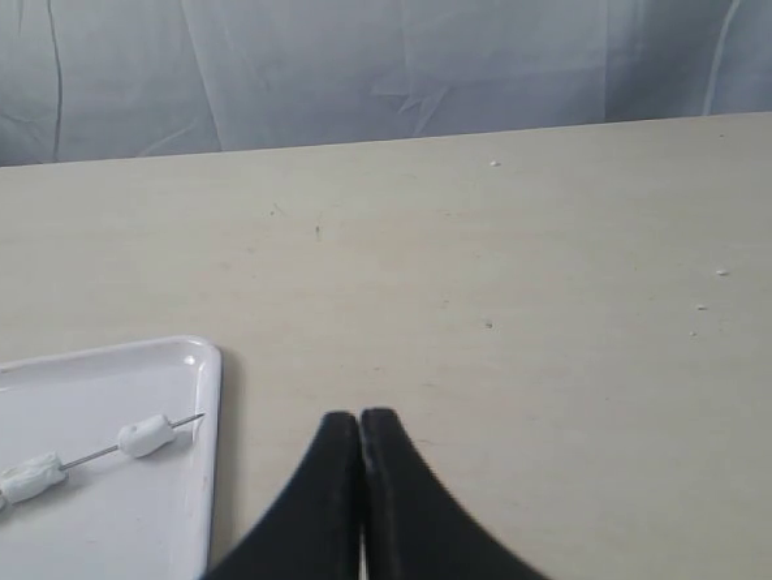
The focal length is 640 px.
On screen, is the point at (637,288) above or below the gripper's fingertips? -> above
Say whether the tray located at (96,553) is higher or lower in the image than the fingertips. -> lower
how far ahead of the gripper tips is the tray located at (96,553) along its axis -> about 0.145m
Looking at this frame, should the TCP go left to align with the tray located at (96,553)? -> yes
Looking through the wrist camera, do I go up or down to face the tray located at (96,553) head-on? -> down
